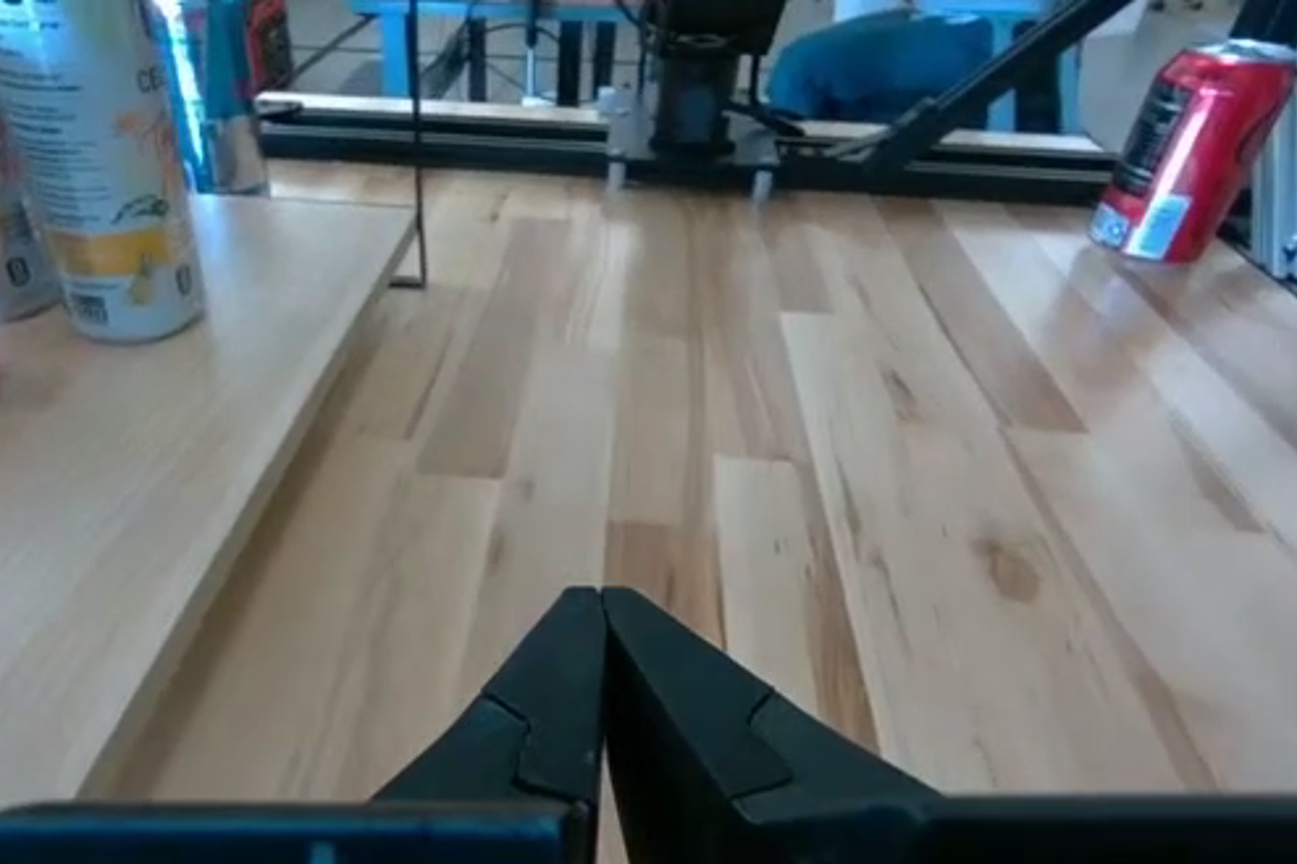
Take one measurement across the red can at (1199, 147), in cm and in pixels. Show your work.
Physical size ≈ 7.0 cm
Edge pixels: (1140, 118), (1248, 172)
Size in pixels = sqrt((1248 - 1140)^2 + (172 - 118)^2) = 121 px
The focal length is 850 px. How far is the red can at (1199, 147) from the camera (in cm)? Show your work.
Depth = focal length * physical size / size in pixels = 850 * 7.0 / 121 = 49.2 cm
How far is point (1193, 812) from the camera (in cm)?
3.5
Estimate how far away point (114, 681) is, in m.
0.216
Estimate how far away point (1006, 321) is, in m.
0.480
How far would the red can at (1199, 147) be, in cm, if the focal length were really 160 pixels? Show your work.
Depth = focal length * physical size / size in pixels = 160 * 7.0 / 121 = 9.3 cm
